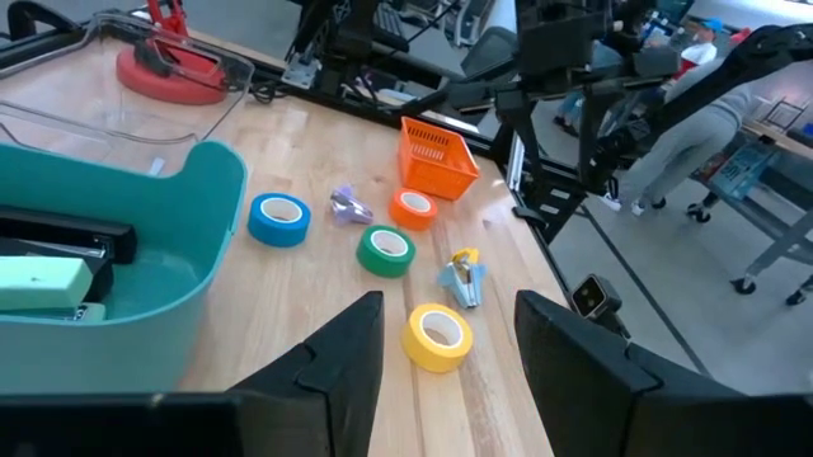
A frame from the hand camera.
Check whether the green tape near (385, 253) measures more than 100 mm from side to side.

No

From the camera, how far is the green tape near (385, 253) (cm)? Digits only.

43.3

